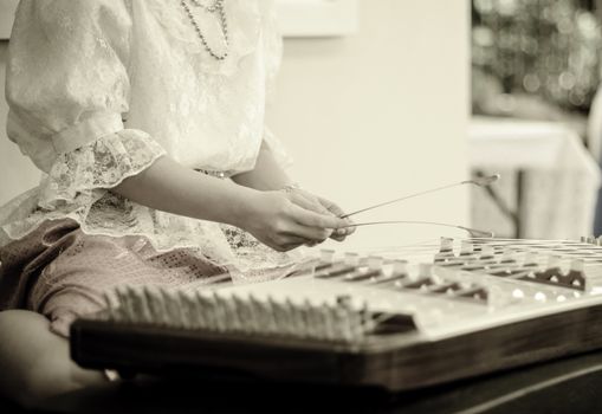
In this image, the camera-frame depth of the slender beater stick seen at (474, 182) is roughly 102.2 inches.
